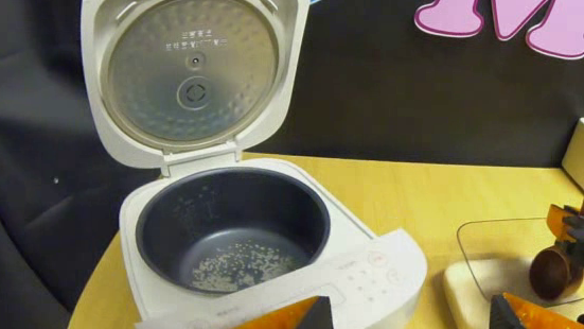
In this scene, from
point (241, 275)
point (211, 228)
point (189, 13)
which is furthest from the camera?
point (211, 228)

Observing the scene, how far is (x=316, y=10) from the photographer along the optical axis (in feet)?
1.532

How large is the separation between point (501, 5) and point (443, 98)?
222 millimetres

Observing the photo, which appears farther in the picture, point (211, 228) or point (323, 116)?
point (323, 116)

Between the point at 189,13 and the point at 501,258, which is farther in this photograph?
the point at 501,258

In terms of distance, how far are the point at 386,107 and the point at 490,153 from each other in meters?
0.284

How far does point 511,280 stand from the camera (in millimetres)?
371

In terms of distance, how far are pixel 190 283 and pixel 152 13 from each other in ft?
1.080

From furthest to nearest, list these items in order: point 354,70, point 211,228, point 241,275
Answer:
point 354,70
point 211,228
point 241,275

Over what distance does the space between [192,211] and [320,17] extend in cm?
36.0

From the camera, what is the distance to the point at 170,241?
38.2cm

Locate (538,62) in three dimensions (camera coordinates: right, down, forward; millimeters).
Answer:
(434, -218, 470)

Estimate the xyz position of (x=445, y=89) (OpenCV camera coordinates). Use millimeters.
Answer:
(270, -155, 550)

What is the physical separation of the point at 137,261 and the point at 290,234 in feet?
0.708

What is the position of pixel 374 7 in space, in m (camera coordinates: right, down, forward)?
(0.108, -0.268, 0.453)

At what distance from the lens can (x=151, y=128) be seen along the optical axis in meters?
0.370

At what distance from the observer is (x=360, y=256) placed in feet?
0.804

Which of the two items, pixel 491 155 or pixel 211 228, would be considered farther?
pixel 491 155

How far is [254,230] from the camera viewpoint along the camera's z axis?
464 millimetres

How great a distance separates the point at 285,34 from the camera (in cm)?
36.3

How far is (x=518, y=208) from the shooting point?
56.3cm

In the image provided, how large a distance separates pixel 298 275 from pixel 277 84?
0.871 ft

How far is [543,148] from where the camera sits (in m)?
0.624
